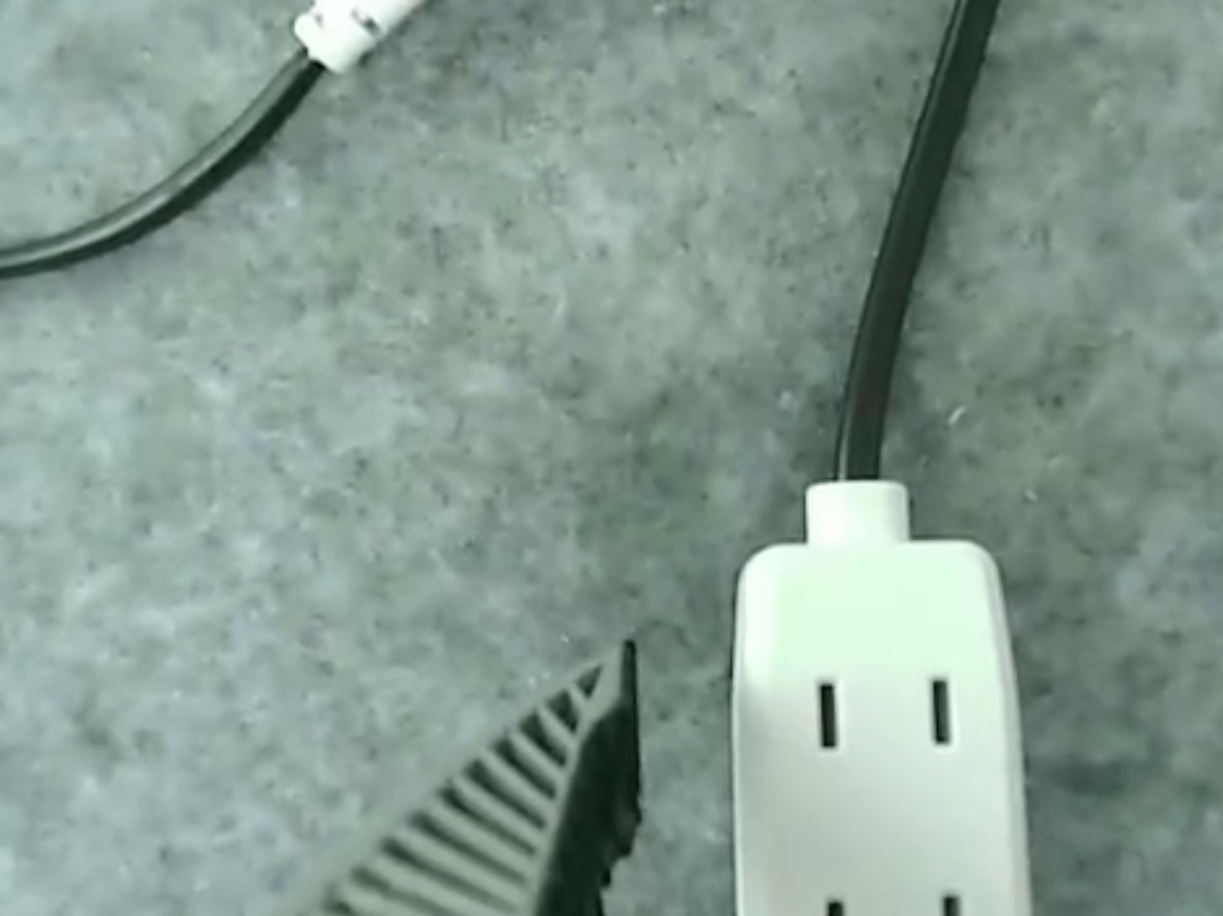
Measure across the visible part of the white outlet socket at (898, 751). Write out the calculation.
Real size ≈ 2.7 cm
Endpoints: (735, 761), (1021, 744)
Apparent size = √((1021 − 735)² + (761 − 744)²) = 287 px
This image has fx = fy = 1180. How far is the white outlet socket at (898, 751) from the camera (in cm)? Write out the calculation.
Depth = focal length × real size / apparent size = 1180 × 2.7 / 287 = 11.1 cm
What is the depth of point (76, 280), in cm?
12.2
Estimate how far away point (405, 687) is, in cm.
13.1
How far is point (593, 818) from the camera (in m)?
0.10
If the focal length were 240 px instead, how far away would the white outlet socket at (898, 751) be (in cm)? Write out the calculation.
Depth = focal length × real size / apparent size = 240 × 2.7 / 287 = 2.3 cm
